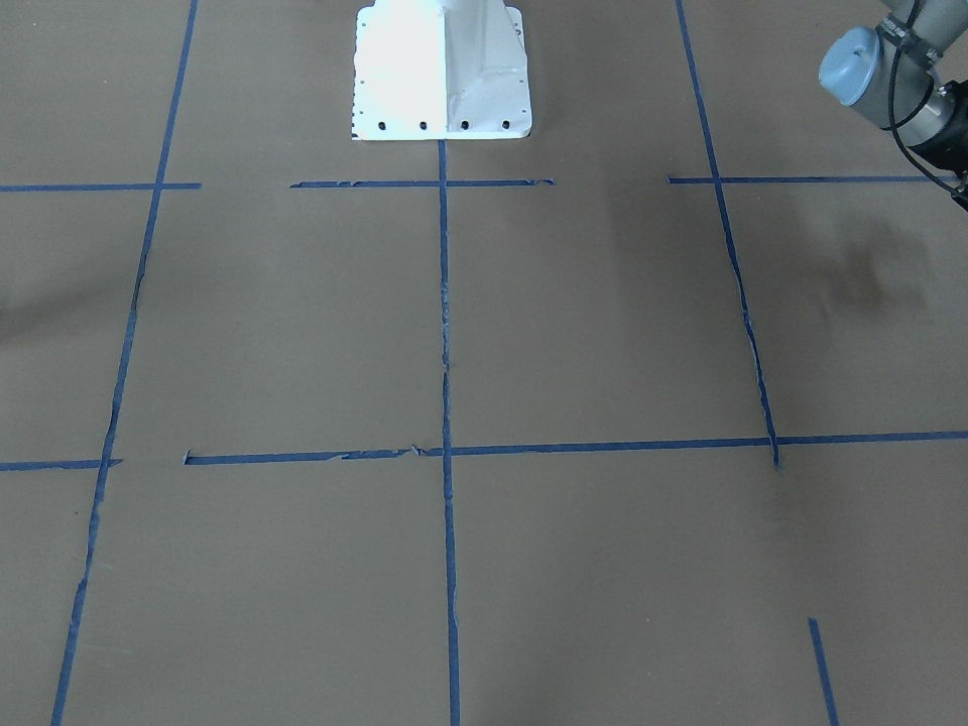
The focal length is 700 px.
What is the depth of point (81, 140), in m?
1.00
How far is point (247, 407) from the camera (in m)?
0.85
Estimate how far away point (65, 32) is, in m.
1.08
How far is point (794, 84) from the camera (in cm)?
111.5
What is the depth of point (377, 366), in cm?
87.6
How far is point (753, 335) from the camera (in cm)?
92.0
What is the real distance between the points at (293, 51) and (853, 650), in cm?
111.5
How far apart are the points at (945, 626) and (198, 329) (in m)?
0.95
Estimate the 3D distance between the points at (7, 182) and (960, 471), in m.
1.31
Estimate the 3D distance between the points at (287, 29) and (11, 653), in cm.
94.0
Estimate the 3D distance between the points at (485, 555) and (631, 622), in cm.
17.6
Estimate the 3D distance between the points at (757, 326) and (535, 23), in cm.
61.5
